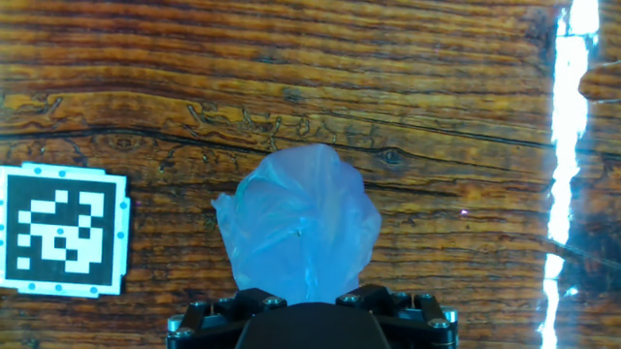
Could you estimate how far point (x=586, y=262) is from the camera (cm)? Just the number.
69.1
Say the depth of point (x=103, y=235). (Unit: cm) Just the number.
63.6
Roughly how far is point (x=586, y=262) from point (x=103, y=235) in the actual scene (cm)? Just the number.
73.7
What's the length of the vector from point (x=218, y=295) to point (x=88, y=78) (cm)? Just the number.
36.4
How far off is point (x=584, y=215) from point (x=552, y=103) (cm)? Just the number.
18.3
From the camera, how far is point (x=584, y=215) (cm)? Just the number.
68.4
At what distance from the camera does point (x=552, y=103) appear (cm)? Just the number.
66.6
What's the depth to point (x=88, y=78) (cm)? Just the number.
62.0
